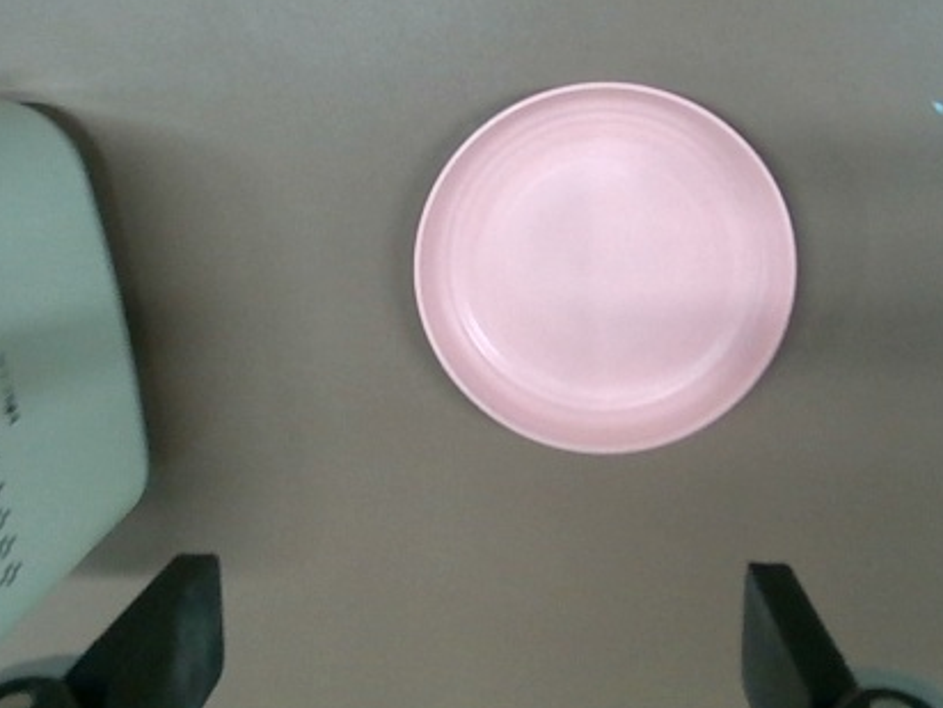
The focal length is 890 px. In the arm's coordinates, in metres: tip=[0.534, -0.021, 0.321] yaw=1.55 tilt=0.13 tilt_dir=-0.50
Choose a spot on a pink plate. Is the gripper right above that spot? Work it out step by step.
Pink plate: pixel (607, 260)
Spot straight below the gripper: (557, 268)
Gap right in the picture: about 0.028 m
Gap up in the picture: about 0.005 m
Picture right, in the arm's axes = (cos(yaw), sin(yaw)) = (cos(1.55), sin(1.55)) = (0.021, 1.000)
Picture up, in the arm's axes = (-sin(yaw), cos(yaw)) = (-1.000, 0.021)
Move = gap right * picture right + gap up * picture up = 0.028 * (0.021, 1.000) + 0.005 * (-1.000, 0.021) = (-0.004, 0.028) m
New position = tip + move = (0.534, -0.021) + (-0.004, 0.028) = (0.530, 0.007) m
Length of the move = sqrt((-0.004)^2 + 0.028^2) = 0.028 m
Lined up (within 0.02 m)? 0.028 >= 0.02, so no
